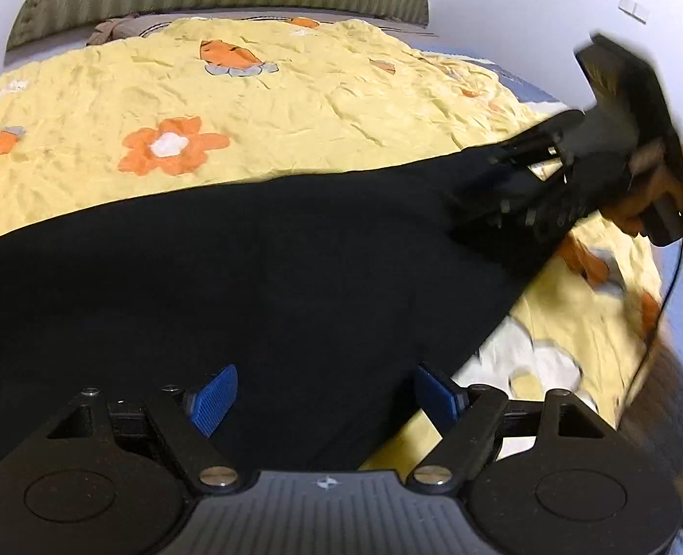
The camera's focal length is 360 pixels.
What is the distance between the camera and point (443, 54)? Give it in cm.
About 110.9 cm.
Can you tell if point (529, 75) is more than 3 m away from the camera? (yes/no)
No.
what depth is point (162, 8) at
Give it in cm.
About 89.8 cm.
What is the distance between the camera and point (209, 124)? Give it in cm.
About 29.5 cm.
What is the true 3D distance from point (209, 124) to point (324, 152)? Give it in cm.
About 10.9 cm.
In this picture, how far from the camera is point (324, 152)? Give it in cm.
About 30.2 cm.
